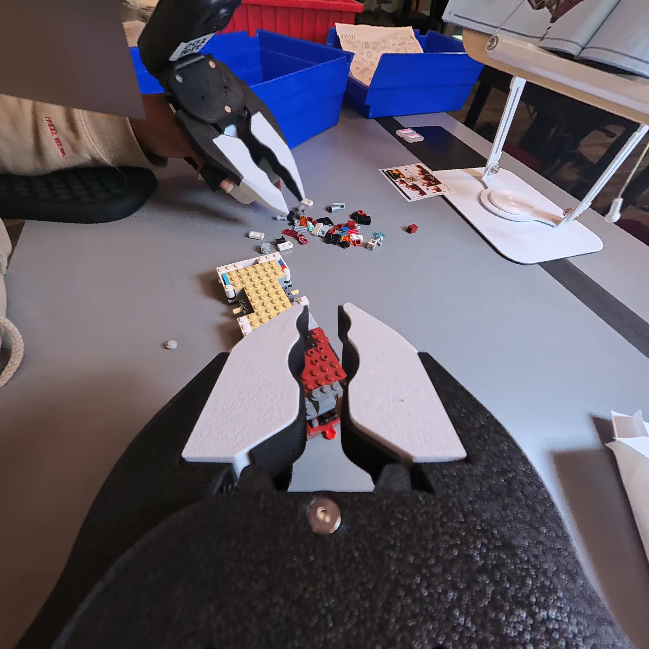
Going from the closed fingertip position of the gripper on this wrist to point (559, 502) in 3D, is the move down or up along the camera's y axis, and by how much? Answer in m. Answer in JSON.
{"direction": "down", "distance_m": 0.130}

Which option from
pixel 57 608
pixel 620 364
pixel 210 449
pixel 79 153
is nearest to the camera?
pixel 57 608

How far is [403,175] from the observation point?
1.446 feet

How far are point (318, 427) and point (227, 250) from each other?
0.727ft

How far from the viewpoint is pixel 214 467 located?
0.061 meters

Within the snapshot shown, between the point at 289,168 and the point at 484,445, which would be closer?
the point at 484,445

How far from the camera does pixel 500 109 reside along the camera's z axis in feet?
8.912

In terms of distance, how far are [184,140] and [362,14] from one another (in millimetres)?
3947

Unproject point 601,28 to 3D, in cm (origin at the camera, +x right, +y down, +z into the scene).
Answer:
(24.5, -26.1, 24.1)

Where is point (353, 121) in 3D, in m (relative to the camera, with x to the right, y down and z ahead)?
(0.059, -0.418, 0.559)

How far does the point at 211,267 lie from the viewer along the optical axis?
28.9 centimetres

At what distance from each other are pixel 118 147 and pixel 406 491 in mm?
429

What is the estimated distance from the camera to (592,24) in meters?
0.243

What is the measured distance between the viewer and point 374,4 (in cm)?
283.7

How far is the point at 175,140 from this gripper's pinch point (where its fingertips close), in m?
0.282

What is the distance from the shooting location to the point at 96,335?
231mm

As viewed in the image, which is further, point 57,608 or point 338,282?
point 338,282

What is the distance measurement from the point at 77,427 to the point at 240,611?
220 millimetres

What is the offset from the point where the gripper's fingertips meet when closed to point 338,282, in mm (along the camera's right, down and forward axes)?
(15, -37, 147)

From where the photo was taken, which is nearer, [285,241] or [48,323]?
[48,323]

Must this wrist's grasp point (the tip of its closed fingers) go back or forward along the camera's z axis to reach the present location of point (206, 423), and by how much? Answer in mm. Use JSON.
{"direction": "back", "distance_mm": 74}

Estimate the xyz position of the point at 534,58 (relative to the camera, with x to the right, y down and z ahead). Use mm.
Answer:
(211, -266, 273)

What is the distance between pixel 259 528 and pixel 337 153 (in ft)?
1.757

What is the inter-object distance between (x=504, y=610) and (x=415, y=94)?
764 millimetres

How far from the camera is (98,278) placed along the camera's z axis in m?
0.267

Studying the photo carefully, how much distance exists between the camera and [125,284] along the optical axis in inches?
10.44

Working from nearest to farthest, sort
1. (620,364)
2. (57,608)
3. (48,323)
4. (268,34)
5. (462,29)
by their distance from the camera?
1. (57,608)
2. (48,323)
3. (620,364)
4. (462,29)
5. (268,34)
